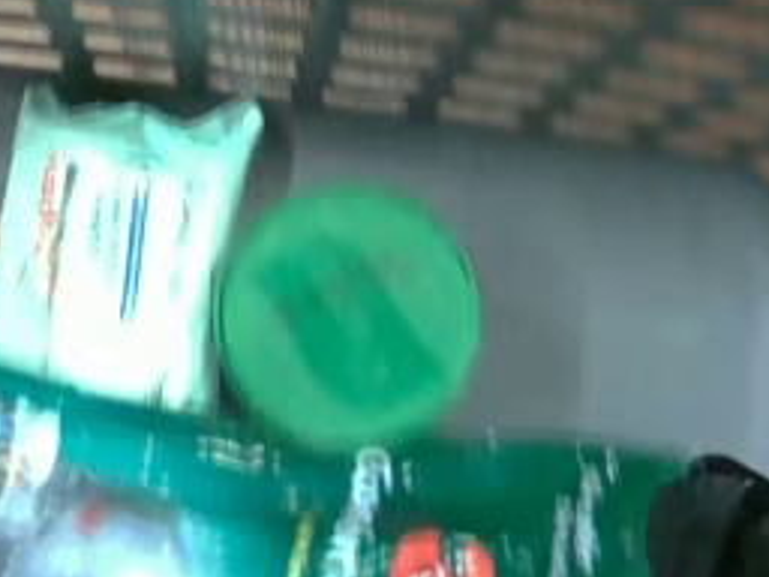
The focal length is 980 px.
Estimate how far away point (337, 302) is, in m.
0.238
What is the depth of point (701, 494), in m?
0.094
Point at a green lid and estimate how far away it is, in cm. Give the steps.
Location: (346, 293)
Edges: (217, 318), (479, 318)
Size in the image = 479 - 217 = 262 px
Physical size ≈ 6.4 cm
Depth = focal length × physical size / size in the image = 980 × 6.4 / 262 = 23.9 cm
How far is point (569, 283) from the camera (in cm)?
32.6
